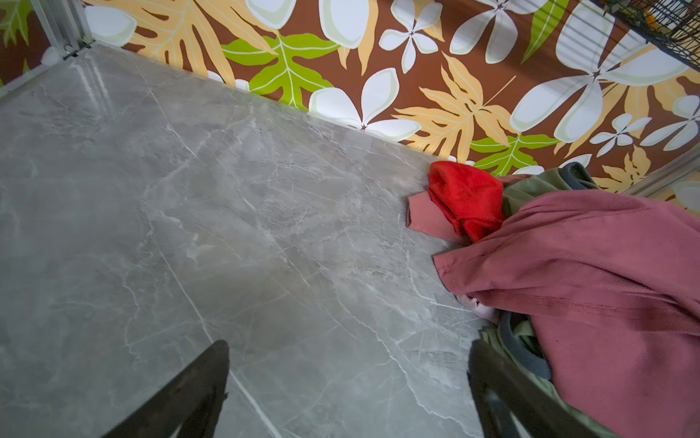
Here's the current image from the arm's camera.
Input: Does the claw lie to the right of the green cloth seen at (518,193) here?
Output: No.
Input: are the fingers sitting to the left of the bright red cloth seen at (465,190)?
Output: Yes.
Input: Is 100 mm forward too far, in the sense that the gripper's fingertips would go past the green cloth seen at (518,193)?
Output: No.
